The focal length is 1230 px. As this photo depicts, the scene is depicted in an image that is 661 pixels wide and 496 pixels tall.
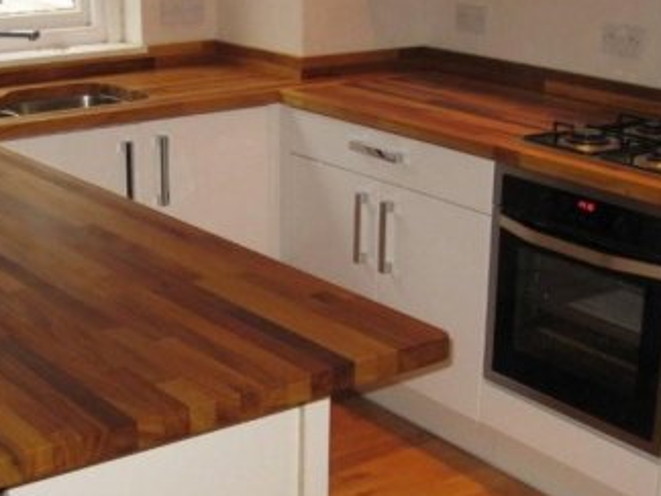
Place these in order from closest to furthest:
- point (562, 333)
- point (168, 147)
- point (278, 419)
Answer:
1. point (278, 419)
2. point (562, 333)
3. point (168, 147)

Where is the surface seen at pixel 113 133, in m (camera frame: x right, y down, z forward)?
(-0.61, -0.32, 3.42)

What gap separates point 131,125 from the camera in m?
3.45

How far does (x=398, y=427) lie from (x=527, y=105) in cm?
99

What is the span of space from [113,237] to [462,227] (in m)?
1.21

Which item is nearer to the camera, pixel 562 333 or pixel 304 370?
pixel 304 370

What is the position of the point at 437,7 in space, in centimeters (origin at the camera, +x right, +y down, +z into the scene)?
(35, -79, 408)

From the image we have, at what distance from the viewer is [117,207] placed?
2438mm

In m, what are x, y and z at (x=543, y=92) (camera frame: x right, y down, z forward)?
(0.63, -0.46, 3.71)

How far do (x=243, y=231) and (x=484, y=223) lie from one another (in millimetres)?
918

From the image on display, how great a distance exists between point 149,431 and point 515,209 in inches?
66.8

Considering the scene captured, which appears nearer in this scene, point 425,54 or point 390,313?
point 390,313

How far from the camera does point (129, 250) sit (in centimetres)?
215

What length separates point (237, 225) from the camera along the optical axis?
374cm

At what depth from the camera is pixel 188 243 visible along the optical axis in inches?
86.5

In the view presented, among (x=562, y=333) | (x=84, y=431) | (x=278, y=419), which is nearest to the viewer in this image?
(x=84, y=431)

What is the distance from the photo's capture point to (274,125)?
148 inches

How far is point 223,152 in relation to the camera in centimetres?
367

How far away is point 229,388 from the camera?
1573 mm

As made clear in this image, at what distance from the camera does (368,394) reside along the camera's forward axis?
12.2 feet

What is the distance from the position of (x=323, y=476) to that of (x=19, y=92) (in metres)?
2.26

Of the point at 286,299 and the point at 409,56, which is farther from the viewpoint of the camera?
the point at 409,56

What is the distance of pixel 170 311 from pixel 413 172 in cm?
156
